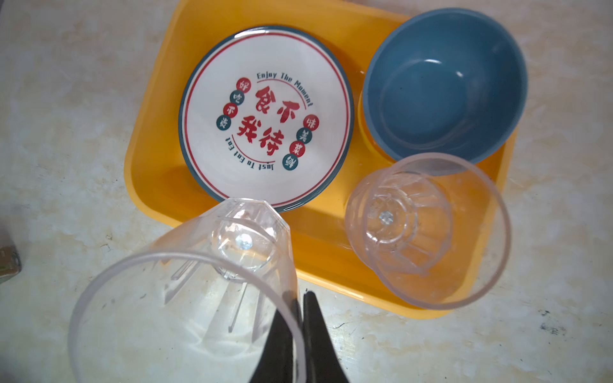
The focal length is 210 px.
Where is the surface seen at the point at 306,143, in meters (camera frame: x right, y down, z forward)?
(0.009, -0.042, 0.247)

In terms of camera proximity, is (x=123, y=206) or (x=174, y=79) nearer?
(x=174, y=79)

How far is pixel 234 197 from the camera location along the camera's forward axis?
237 millimetres

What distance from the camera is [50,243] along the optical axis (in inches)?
12.04

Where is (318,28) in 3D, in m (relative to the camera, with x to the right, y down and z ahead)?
(0.023, -0.161, 0.240)

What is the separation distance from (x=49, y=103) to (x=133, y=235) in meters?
0.233

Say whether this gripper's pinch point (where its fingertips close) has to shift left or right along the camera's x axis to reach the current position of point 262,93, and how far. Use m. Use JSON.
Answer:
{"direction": "left", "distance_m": 0.043}

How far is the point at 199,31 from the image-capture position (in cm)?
25.0

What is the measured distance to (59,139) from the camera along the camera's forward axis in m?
0.316

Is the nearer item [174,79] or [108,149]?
[174,79]

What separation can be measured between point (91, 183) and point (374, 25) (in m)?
0.412

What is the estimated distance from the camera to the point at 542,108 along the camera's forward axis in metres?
0.253

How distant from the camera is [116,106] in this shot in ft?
1.018

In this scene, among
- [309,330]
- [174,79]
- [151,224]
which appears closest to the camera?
[309,330]

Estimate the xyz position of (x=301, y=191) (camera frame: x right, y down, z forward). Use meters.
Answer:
(0.004, 0.009, 0.230)

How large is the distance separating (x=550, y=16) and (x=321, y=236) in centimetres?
37.4

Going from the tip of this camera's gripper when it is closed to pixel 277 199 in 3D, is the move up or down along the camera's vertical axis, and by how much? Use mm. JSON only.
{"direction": "up", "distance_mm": 33}

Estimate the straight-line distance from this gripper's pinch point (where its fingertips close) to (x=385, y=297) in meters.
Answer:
0.135

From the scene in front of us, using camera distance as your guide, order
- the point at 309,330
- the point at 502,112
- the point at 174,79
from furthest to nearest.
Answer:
the point at 174,79 → the point at 502,112 → the point at 309,330

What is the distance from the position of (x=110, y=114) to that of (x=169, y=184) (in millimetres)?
157

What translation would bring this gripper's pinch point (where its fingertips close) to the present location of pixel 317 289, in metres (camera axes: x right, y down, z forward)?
(0.024, 0.074, 0.171)

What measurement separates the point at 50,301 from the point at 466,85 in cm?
56.0

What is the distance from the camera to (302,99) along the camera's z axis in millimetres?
252

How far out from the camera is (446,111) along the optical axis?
0.653 ft

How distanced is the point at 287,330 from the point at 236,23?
0.300 meters

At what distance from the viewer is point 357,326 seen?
25.8 centimetres
